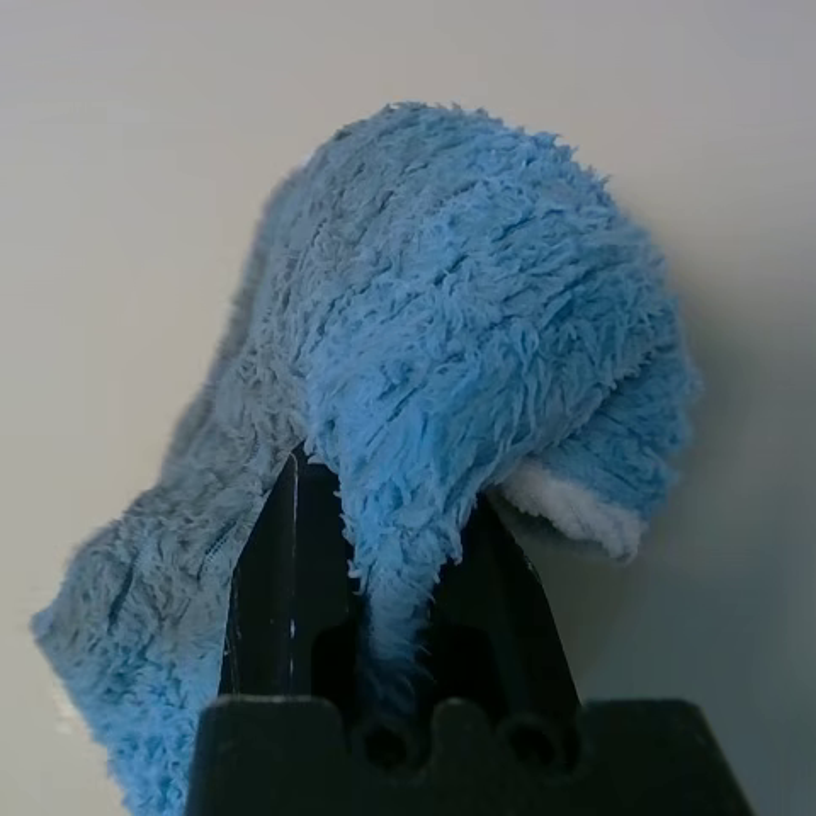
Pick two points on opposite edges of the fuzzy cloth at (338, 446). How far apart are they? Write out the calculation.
Actual span ~ 12.7 cm
Edges: (44, 652), (645, 232)
Span in pixels = sqrt((645 - 44)**2 + (652 - 232)**2) = 733 px
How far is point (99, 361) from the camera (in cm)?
18.6
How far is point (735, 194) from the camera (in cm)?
14.9
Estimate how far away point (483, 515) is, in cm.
9.6
